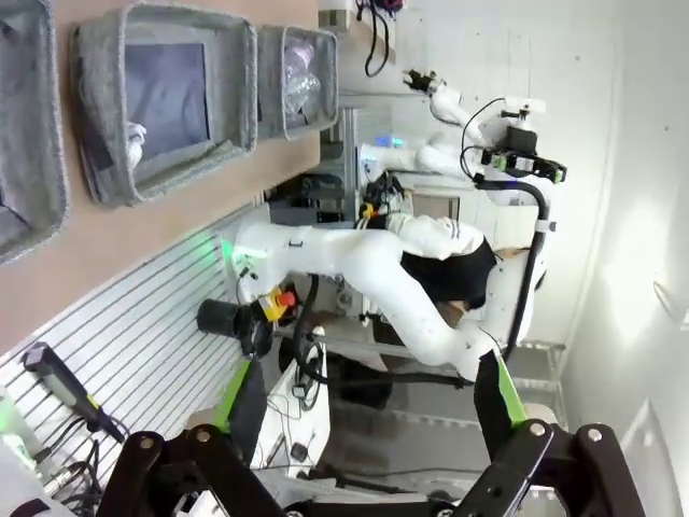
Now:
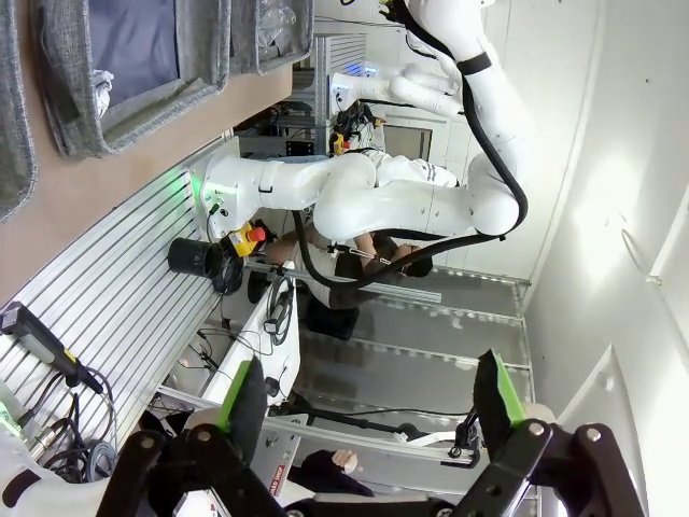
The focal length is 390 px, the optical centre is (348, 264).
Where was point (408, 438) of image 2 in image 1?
hidden
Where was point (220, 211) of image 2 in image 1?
[250, 275]
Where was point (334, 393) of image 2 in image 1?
[365, 464]
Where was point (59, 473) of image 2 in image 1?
[74, 512]
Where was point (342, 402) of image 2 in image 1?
[374, 472]
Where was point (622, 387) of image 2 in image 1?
[662, 442]
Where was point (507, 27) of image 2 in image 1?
[528, 89]
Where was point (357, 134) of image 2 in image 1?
[386, 204]
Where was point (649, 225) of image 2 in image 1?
[679, 274]
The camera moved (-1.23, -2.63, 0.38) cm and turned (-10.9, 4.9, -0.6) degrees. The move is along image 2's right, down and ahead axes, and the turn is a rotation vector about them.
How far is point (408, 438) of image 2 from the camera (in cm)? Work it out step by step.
Match in image 1: hidden, so can't triangulate
Depth by eye ~ 134.4 cm
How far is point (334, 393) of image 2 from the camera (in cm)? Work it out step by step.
Match in image 1: (365, 464)
Lens distortion: too large to triangulate
Depth by eye ~ 296.6 cm
